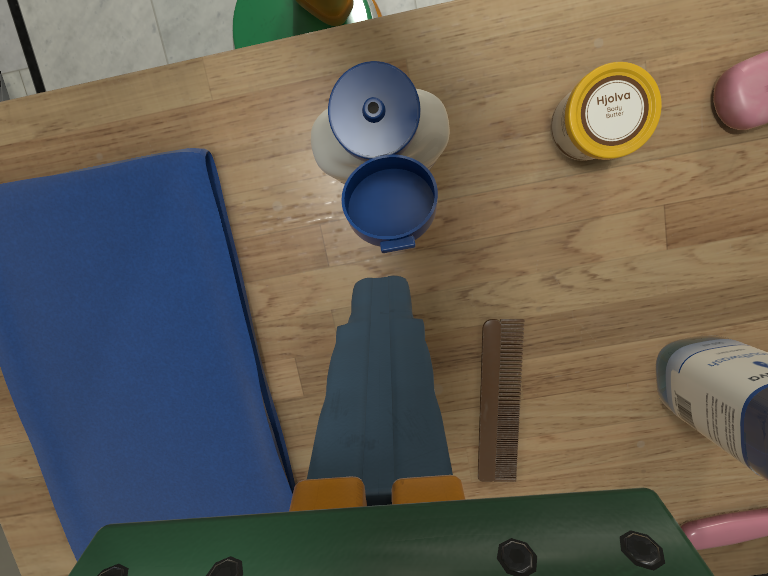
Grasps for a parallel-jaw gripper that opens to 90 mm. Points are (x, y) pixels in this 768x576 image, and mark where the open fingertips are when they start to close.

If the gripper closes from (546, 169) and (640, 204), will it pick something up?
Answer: No

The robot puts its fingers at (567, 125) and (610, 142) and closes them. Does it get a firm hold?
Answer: No

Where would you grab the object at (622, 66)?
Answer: [[576, 67], [611, 170]]

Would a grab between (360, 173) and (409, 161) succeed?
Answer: No

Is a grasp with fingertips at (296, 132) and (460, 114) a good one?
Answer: Yes

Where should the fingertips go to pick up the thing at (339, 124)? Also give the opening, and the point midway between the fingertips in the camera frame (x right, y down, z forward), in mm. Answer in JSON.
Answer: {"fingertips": [[324, 173], [445, 151]], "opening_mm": 59, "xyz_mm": [0, -60, 196]}

